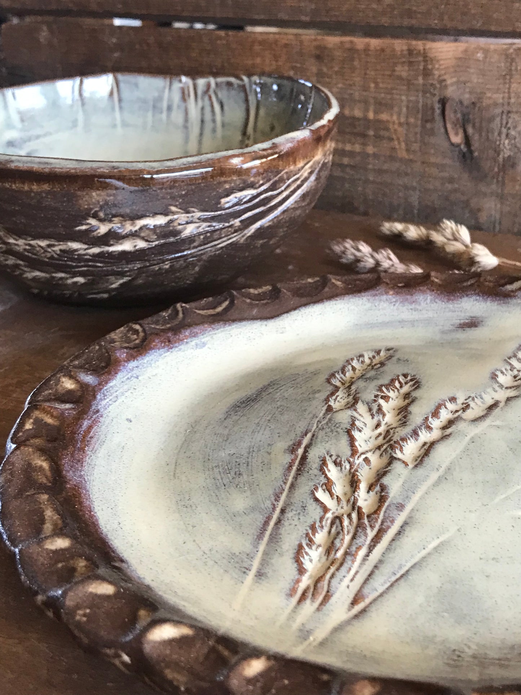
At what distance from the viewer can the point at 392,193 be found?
829 mm

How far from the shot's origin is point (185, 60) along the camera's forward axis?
88 cm

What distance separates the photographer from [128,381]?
407mm

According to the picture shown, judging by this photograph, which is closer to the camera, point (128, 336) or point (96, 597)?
point (96, 597)

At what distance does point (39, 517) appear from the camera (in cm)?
29

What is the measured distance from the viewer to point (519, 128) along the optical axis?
719mm

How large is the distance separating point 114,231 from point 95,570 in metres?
0.26

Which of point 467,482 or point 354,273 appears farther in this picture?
point 354,273

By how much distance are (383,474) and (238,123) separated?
1.77ft

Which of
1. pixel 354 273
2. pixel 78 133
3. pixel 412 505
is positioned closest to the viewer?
pixel 412 505

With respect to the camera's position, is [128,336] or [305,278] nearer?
[128,336]

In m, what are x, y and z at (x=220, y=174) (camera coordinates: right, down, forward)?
(-0.03, -0.12, 0.45)

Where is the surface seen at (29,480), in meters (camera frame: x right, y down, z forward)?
(-0.11, 0.07, 0.31)

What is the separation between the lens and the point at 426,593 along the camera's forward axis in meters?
0.27

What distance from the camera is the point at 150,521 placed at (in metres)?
0.31

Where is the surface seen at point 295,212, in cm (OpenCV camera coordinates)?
(3, -12, 54)

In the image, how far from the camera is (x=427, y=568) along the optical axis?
28 cm

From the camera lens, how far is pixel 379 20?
75 cm

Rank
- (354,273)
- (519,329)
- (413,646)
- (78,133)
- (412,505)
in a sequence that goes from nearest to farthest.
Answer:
1. (413,646)
2. (412,505)
3. (519,329)
4. (354,273)
5. (78,133)

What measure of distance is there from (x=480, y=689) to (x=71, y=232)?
38 cm

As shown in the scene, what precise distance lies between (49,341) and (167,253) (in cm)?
14

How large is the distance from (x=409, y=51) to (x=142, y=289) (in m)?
0.46

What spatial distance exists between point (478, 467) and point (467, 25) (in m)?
0.57
